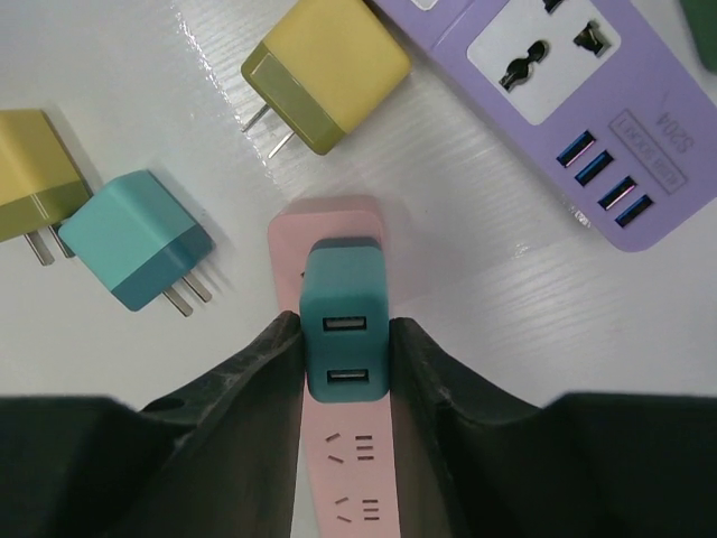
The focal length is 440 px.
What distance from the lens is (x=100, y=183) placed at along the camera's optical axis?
0.192m

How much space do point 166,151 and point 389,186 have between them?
0.311ft

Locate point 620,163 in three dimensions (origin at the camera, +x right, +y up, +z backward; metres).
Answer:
(0.087, 0.034, -0.143)

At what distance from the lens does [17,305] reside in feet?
0.730

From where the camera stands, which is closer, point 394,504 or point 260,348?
point 394,504

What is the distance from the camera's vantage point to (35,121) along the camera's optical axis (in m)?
0.174

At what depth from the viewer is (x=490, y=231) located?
0.187 m

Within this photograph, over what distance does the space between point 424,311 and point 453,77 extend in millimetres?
105

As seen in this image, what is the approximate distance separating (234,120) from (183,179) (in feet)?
0.116

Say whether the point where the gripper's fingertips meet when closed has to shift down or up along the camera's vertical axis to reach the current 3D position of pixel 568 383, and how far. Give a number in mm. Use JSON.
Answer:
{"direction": "down", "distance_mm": 40}

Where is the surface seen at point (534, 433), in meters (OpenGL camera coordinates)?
(0.013, -0.012, -0.032)

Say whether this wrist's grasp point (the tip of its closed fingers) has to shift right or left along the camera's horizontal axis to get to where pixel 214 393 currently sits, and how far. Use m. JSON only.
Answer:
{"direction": "left", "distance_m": 0.023}

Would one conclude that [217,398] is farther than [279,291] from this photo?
No

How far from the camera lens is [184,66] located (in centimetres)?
16.9

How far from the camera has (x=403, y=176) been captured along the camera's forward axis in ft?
0.591

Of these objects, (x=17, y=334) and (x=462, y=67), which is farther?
(x=17, y=334)

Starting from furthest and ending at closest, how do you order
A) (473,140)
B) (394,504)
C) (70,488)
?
(473,140) → (394,504) → (70,488)

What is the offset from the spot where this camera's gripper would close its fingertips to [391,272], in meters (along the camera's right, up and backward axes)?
(0.019, 0.015, -0.049)

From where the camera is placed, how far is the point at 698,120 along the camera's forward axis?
0.444ft

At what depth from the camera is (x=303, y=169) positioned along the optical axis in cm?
18.2

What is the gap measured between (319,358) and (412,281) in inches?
3.23

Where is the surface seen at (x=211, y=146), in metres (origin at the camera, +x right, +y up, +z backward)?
(-0.060, 0.049, -0.181)

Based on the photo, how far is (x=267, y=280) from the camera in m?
0.205

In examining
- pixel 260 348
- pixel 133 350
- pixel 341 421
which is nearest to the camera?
pixel 260 348

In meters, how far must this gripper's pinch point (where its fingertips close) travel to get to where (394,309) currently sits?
0.060

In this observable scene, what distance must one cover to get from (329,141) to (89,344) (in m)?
0.174

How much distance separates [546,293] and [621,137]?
7.8 cm
